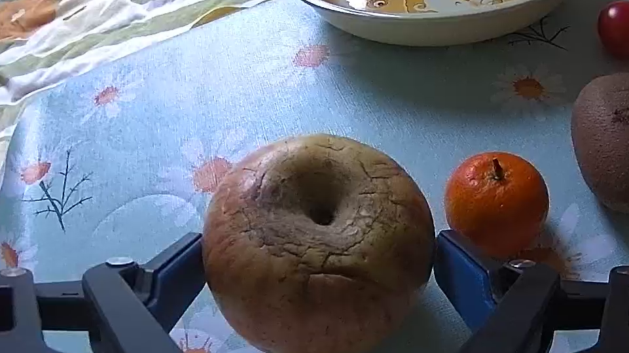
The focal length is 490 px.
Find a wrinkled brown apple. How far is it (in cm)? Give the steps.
Position in the image: (319, 231)
Endpoints: (204, 233), (431, 263)
Size in pixels = √((431 − 204)² + (263 − 233)²) = 229 px
Physical size ≈ 6.1 cm
Distance from the camera = focal length × physical size ÷ size in pixels = 490 × 6.1 ÷ 229 = 13.1 cm
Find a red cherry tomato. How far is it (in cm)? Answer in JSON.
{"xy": [624, 27], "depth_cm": 21.0}
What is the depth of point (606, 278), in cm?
14.8
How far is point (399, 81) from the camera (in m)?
0.251
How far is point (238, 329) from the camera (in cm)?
12.3
